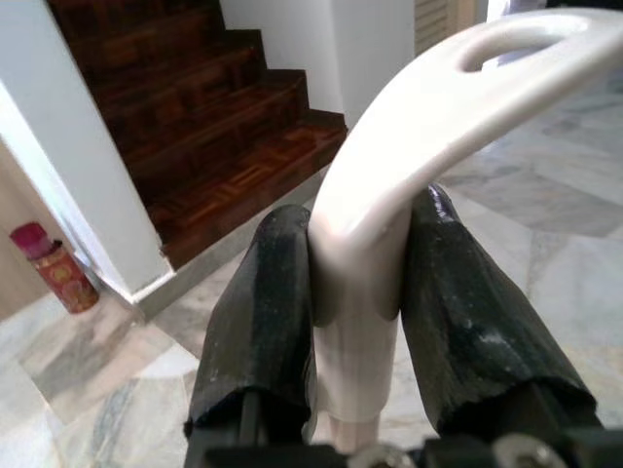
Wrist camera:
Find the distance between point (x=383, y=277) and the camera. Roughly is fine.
approx. 7 centimetres
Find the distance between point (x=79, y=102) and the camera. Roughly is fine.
approx. 88 centimetres
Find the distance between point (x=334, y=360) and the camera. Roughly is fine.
approx. 9 centimetres
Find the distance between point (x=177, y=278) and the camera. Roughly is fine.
approx. 119 centimetres
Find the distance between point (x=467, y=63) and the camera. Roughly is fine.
approx. 6 centimetres
